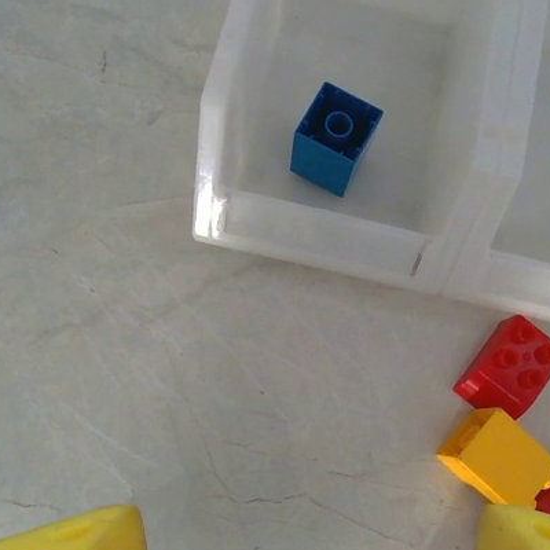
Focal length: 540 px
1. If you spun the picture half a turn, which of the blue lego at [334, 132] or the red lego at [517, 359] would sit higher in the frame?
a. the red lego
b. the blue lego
a.
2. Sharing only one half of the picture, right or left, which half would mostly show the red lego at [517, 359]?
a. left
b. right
b.
